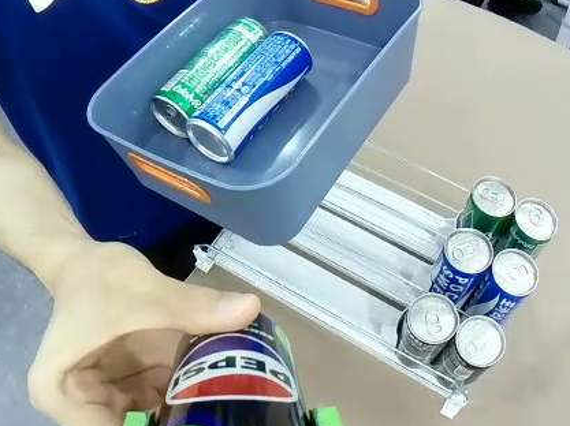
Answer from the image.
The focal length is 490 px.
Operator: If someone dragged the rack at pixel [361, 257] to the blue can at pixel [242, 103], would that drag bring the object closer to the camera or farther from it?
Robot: closer
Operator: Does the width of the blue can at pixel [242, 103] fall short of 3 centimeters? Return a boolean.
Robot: false
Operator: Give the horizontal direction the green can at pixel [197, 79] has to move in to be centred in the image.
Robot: right
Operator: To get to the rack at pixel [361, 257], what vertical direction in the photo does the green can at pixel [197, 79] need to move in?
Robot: down
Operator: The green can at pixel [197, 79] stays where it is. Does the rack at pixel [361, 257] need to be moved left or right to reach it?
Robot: left
